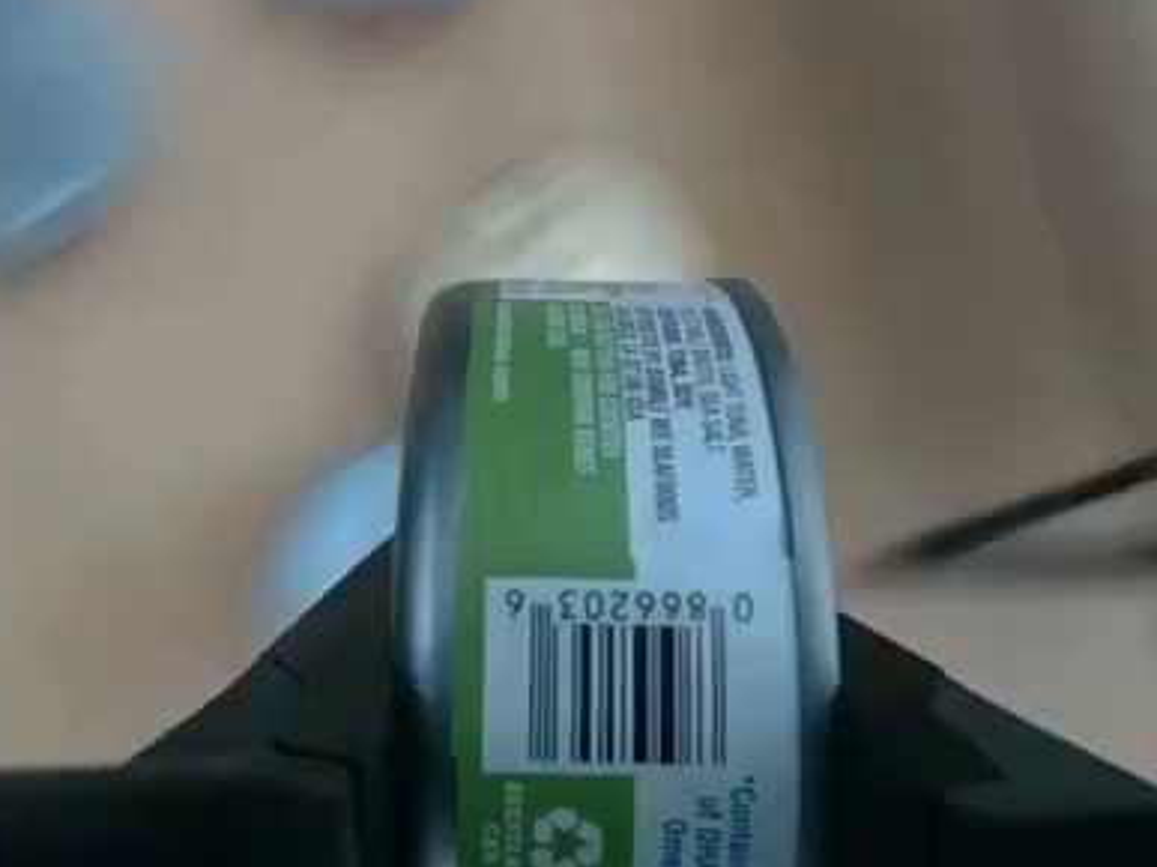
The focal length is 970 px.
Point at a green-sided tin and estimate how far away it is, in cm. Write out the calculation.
Position in the image: (617, 605)
Endpoints: (396, 612), (832, 612)
Apparent size = 832 - 396 = 436 px
True size: about 3.3 cm
Distance from the camera = focal length * true size / apparent size = 970 * 3.3 / 436 = 7.3 cm
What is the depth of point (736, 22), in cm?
40.5
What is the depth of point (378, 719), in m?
0.065
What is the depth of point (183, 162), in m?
0.302
